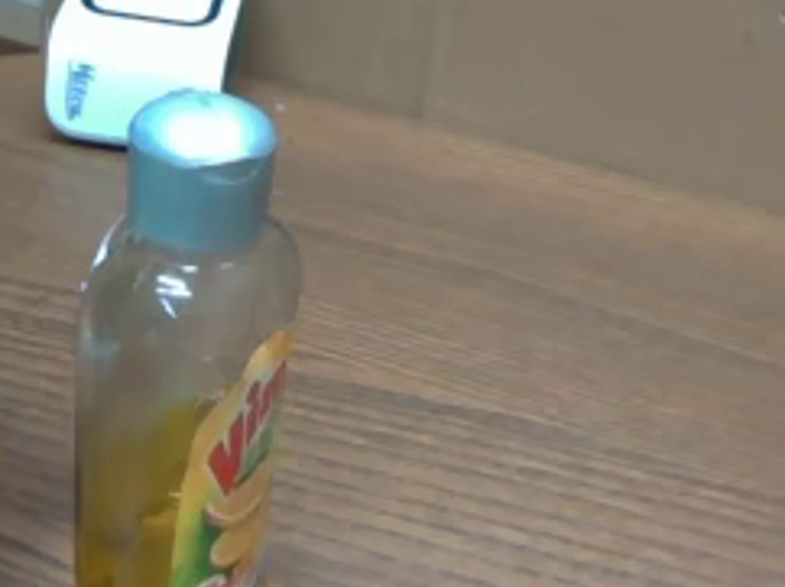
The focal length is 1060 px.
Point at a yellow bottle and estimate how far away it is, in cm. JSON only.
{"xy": [199, 270], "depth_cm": 22.3}
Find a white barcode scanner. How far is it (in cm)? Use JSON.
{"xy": [147, 14], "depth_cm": 55.1}
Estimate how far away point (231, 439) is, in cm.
23.4
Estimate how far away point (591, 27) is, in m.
0.613
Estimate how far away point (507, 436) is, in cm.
40.1
